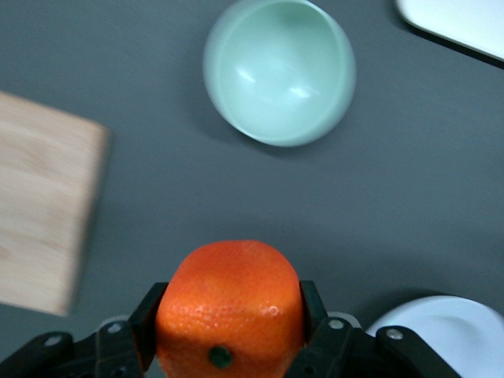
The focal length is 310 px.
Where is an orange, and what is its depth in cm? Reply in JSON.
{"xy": [230, 303], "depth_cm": 11.7}
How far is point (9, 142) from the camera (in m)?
0.33
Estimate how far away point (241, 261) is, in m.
0.13
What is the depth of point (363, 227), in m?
0.39
